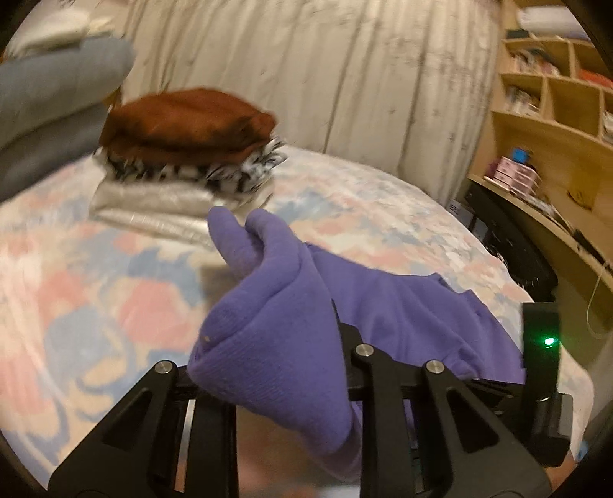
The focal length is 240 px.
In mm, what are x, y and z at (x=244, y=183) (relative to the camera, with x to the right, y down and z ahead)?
(-86, -87, 340)

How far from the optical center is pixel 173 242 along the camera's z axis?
0.941ft

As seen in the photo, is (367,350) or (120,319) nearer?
(367,350)

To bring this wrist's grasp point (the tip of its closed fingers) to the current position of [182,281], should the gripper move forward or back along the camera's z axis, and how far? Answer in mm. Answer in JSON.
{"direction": "forward", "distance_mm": 106}

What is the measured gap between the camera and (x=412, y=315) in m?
0.255

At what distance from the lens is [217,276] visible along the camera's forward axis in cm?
26.3

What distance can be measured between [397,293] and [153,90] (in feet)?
5.818

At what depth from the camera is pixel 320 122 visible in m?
1.361

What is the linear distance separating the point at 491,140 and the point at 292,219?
169.2cm

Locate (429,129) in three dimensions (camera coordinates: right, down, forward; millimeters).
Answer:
(858, -756, 1297)

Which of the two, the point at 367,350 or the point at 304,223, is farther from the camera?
the point at 304,223

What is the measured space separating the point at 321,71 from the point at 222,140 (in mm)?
1311

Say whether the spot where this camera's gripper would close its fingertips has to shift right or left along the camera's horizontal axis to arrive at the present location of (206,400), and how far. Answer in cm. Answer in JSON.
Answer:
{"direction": "left", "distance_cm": 3.0}

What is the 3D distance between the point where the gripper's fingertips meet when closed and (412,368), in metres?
0.072

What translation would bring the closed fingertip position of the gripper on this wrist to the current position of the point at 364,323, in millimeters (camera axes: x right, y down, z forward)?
(64, 49, 94)

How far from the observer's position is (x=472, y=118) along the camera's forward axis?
118.5cm

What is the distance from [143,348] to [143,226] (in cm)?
19.6

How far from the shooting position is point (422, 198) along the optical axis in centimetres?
112.2

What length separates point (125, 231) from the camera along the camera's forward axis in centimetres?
26.8

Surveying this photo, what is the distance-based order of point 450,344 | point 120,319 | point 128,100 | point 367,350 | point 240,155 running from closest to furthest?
point 367,350, point 120,319, point 450,344, point 240,155, point 128,100

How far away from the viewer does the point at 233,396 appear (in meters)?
0.055

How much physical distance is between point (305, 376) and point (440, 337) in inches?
9.94

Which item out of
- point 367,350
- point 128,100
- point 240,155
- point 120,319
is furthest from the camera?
point 128,100

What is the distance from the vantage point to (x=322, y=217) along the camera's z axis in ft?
1.703

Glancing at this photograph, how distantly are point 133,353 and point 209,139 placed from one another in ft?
0.887

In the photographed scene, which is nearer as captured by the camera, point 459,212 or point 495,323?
point 495,323

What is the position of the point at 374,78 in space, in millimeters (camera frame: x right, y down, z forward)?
(462, -1053, 1207)
